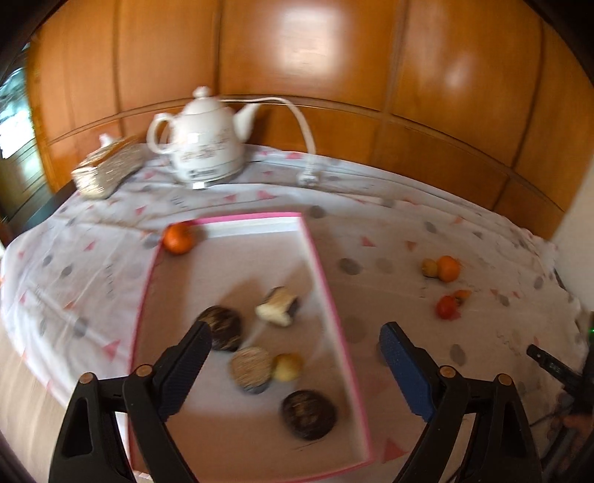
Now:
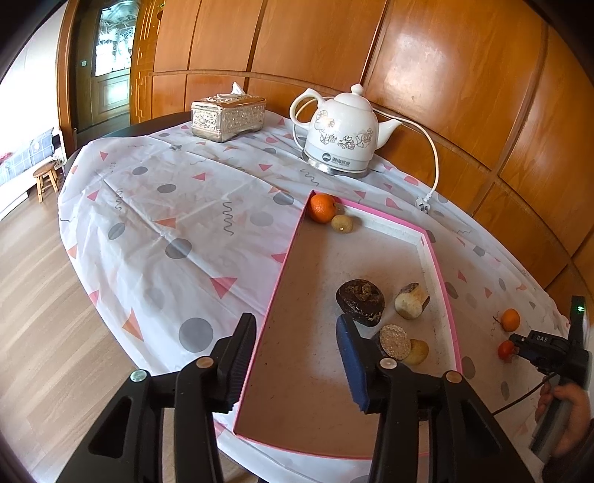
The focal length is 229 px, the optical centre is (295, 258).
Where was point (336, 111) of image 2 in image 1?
[186, 125]
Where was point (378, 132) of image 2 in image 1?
[236, 126]
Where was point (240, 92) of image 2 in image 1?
[110, 141]
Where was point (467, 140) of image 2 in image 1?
[341, 90]
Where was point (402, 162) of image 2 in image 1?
[282, 140]
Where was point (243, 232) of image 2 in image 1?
[121, 292]
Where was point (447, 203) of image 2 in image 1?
[341, 163]
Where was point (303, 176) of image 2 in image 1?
[173, 205]
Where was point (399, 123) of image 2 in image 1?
[258, 105]
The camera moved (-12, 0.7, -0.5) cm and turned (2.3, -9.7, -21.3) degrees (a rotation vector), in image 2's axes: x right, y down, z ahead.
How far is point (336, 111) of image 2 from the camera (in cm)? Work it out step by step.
In image 1: (186, 125)
Lens distortion: too large to triangulate
Depth ≈ 36.1 cm
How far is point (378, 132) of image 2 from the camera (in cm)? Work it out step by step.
In image 1: (236, 126)
Lens distortion: too large to triangulate
Depth ≈ 39.1 cm
